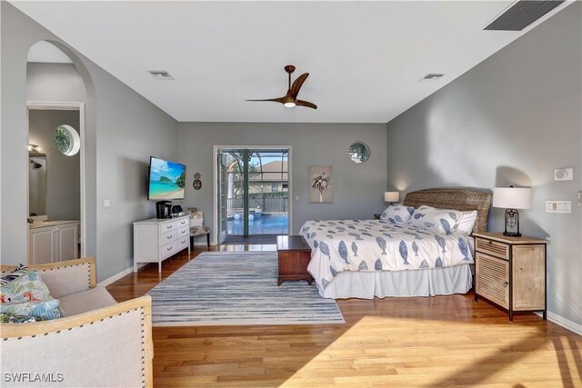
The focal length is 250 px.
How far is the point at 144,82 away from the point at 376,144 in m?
5.10

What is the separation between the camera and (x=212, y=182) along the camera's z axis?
20.2 feet

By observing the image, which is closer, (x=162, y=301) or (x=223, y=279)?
(x=162, y=301)

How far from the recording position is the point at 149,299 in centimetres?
132

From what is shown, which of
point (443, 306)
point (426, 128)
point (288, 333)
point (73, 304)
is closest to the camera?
point (73, 304)

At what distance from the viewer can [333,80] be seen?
148 inches

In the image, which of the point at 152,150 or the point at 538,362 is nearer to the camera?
the point at 538,362

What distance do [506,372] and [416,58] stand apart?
3296 mm

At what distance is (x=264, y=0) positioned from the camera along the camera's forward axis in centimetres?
216

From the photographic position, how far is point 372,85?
402 centimetres

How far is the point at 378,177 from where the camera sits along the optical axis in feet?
20.9

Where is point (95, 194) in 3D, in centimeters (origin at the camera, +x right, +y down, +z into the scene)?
(-257, 1, 328)

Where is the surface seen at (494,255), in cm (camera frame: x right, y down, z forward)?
(214, 65, 263)

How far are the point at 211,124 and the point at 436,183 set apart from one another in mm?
5055

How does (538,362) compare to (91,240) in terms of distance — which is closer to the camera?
(538,362)

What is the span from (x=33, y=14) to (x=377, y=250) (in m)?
4.28

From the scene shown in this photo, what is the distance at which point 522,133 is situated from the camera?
279 centimetres

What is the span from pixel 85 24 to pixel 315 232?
137 inches

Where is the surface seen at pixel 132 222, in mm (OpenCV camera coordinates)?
(-2606, 463, 4098)

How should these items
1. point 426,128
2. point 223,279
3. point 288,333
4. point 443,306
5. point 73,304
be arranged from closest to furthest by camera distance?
point 73,304 < point 288,333 < point 443,306 < point 223,279 < point 426,128

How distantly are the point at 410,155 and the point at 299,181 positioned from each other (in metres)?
2.55

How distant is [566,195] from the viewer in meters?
2.35

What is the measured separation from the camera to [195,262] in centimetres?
452
